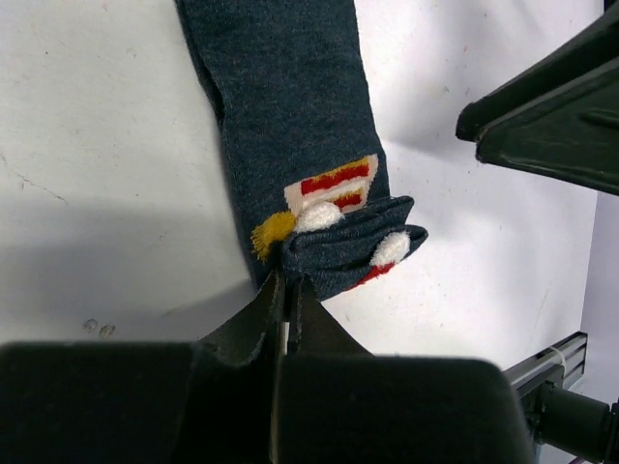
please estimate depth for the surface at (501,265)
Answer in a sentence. The estimated depth of the surface at (501,265) from the camera is 33.2 cm.
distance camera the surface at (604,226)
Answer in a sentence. The z-distance from the camera to the surface at (604,226) is 60.5 cm.
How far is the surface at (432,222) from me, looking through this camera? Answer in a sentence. Along the camera's viewing axis, the surface at (432,222) is 24.1 cm out.
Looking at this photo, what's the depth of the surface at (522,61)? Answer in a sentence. The camera depth at the surface at (522,61) is 32.2 cm.
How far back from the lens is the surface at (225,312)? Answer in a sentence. The range from the camera to the surface at (225,312) is 14.2 cm.
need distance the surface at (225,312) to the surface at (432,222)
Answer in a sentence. In the real scene, the surface at (225,312) and the surface at (432,222) are separated by 15.3 cm, point to point.
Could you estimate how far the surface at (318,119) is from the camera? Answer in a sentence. The distance between the lens and the surface at (318,119) is 14.9 cm.
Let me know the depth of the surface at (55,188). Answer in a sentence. The camera depth at the surface at (55,188) is 10.1 cm.
